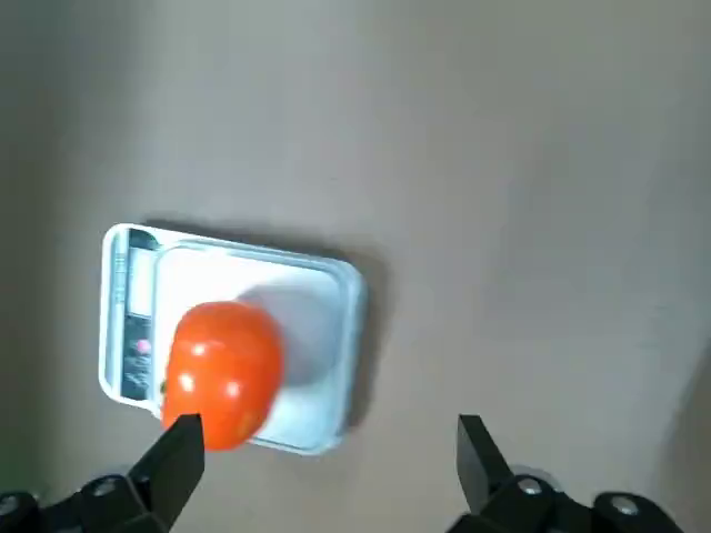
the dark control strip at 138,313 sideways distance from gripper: left by 16 cm
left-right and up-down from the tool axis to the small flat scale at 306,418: left by 3 cm, then down by 7 cm
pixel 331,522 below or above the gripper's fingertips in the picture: below
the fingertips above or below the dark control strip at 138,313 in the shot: below
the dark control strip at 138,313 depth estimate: 33 cm
